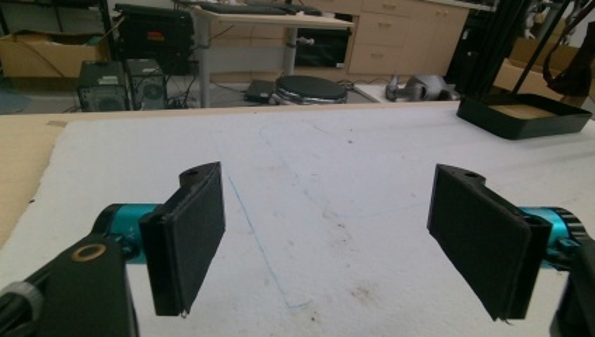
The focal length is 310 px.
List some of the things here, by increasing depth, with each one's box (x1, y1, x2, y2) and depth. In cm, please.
1. black electronic device: [0, 163, 226, 337]; 6.1 cm
2. black electronic device: [428, 164, 595, 337]; 8.7 cm
3. white desk: [0, 103, 595, 337]; 23.3 cm
4. black tray: [457, 94, 592, 140]; 41.3 cm
5. black electronic device: [77, 60, 129, 112]; 117.5 cm
6. black electronic device: [125, 59, 167, 111]; 144.7 cm
7. white desk: [191, 7, 352, 108]; 168.6 cm
8. cardboard box: [0, 31, 109, 79]; 183.9 cm
9. black electronic device: [115, 4, 194, 74]; 216.9 cm
10. black electronic device: [244, 80, 275, 104]; 221.8 cm
11. wooden drawer cabinet: [355, 14, 408, 46]; 274.8 cm
12. wooden drawer cabinet: [349, 45, 403, 74]; 288.9 cm
13. wooden drawer cabinet: [401, 1, 469, 76]; 301.2 cm

